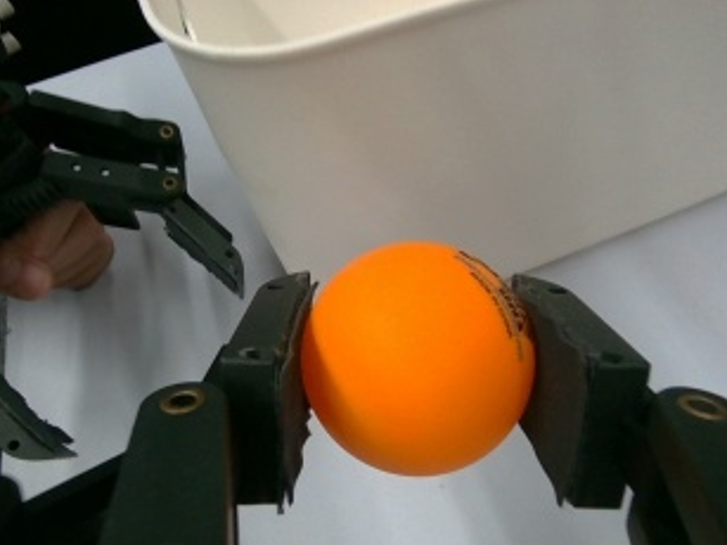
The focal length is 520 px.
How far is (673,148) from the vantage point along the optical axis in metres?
0.186

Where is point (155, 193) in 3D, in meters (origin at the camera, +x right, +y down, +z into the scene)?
(-0.076, -0.029, 0.188)

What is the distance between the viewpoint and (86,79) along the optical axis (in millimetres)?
355

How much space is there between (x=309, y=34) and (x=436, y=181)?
176mm

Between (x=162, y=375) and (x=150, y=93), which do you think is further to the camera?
(x=150, y=93)

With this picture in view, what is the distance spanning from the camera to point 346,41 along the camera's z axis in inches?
4.22

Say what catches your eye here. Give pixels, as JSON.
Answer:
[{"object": "ball", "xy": [415, 354]}]

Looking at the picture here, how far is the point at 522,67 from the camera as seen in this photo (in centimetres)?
12.8

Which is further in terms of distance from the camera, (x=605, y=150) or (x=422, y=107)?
(x=605, y=150)

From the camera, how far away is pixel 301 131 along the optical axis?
0.128 m

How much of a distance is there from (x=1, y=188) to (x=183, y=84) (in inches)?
7.51

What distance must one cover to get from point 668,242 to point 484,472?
13.8 cm

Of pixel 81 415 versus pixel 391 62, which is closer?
pixel 391 62

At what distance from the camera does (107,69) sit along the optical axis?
0.358m

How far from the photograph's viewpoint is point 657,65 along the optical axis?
5.65 inches

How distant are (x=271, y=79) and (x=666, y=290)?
0.197m

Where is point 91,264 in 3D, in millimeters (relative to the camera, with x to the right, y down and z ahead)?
(-134, -4, 251)

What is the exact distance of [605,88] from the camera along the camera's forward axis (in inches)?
5.73
